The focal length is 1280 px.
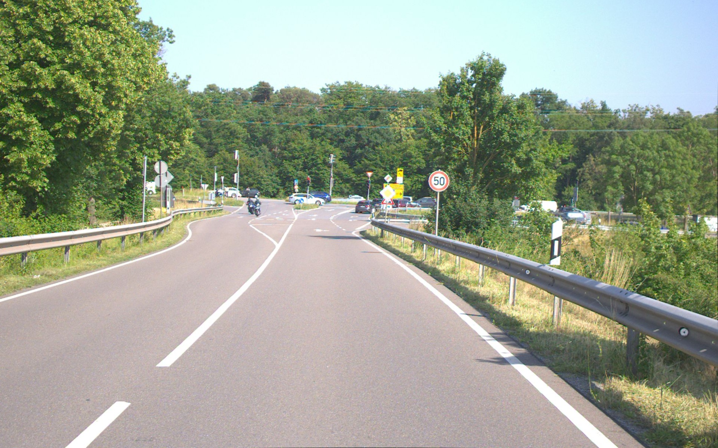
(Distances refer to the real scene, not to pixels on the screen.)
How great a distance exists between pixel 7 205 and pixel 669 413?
81.1ft

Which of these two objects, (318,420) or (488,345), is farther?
(488,345)

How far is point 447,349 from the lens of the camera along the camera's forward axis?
1313 centimetres

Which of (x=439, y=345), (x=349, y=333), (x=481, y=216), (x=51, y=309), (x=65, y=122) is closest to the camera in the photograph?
(x=439, y=345)

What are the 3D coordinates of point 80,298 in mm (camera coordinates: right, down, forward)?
(-4136, 1176, 19222)

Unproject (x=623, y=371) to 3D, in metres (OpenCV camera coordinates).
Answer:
(2.34, 1.32, 11.20)

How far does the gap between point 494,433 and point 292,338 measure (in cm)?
584

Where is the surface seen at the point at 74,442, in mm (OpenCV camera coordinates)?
(-1743, 1373, 7925)

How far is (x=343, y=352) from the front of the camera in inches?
505

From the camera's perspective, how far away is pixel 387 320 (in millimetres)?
16223

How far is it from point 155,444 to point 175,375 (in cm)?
305

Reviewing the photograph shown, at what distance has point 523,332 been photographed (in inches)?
597

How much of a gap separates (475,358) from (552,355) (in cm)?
85

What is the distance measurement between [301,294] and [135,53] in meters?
19.0

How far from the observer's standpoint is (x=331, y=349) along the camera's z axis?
42.7 feet

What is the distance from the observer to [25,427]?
8.49 meters

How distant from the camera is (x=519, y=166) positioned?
4789 centimetres

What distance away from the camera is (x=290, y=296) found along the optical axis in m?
20.0

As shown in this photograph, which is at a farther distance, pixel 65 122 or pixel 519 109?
pixel 519 109

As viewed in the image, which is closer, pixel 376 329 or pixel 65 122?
pixel 376 329

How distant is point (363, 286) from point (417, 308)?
183 inches

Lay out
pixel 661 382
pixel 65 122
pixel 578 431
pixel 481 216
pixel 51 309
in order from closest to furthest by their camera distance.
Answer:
pixel 578 431, pixel 661 382, pixel 51 309, pixel 65 122, pixel 481 216

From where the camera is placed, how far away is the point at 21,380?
10.6 m
